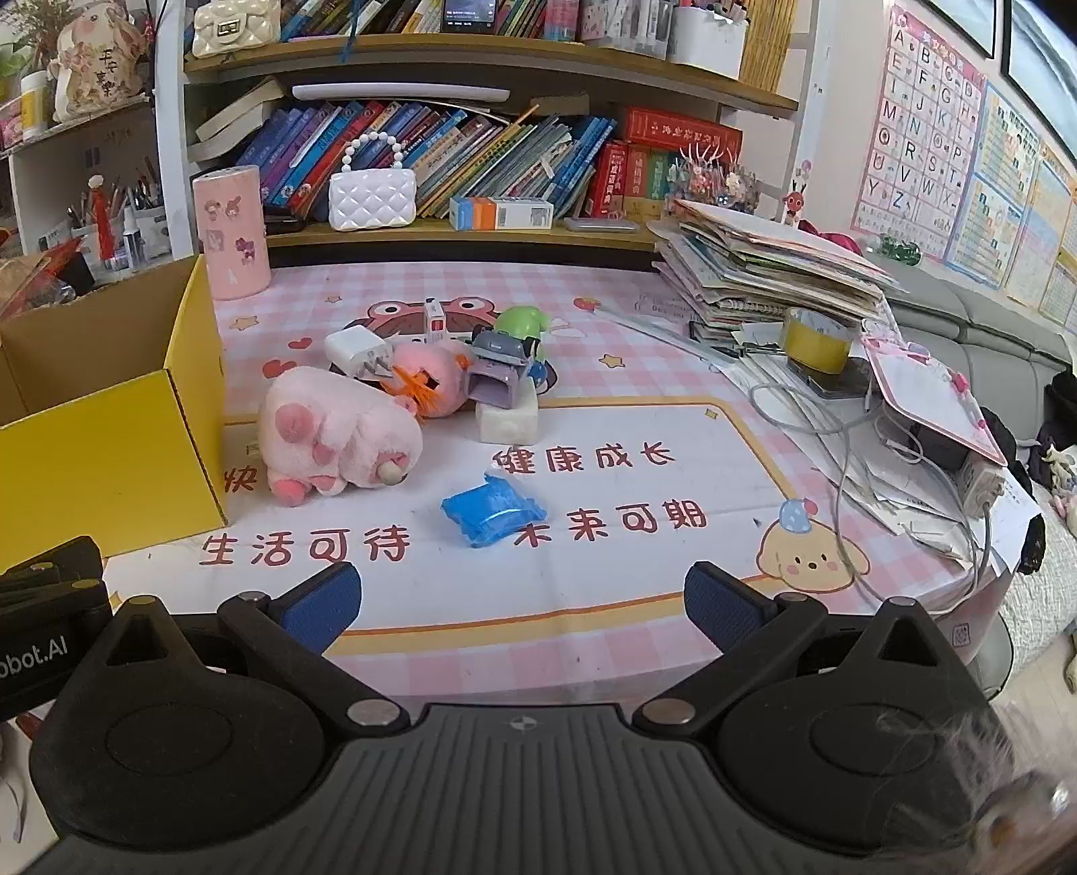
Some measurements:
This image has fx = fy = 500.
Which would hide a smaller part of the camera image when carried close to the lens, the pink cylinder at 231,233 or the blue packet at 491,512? The blue packet.
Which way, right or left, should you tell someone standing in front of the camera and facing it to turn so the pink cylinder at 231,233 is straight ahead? Right.
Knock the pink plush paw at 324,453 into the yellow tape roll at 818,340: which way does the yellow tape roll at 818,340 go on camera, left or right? Right.
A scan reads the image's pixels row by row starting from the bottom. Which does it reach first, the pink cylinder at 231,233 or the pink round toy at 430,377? The pink round toy.
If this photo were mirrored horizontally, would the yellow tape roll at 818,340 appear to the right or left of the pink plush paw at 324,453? Left.
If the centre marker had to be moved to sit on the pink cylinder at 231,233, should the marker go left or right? Left.
